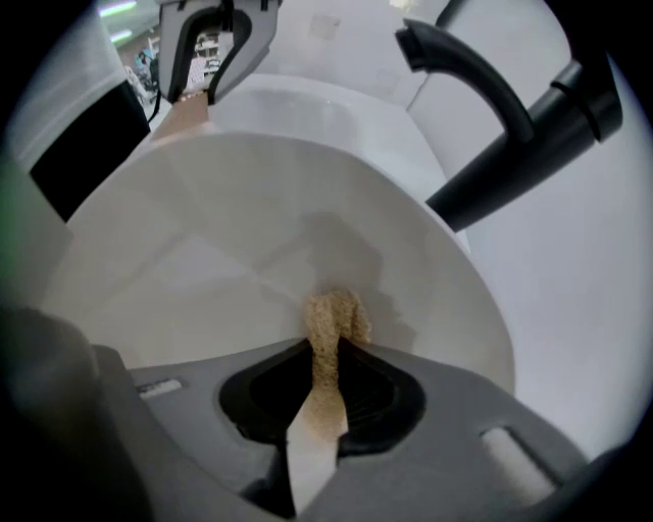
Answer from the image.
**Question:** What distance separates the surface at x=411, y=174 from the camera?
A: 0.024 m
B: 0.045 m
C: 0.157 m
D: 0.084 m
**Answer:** C

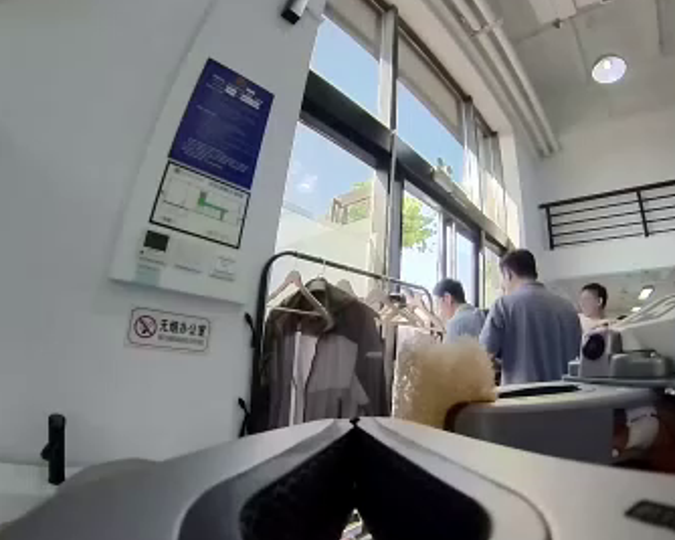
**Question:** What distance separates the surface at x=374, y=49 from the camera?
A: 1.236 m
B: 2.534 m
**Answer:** B

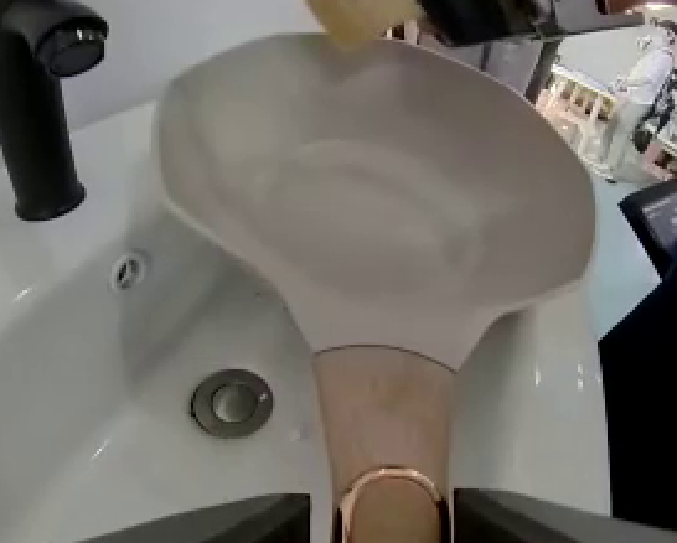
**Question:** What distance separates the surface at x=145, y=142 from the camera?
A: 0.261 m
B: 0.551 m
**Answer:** A

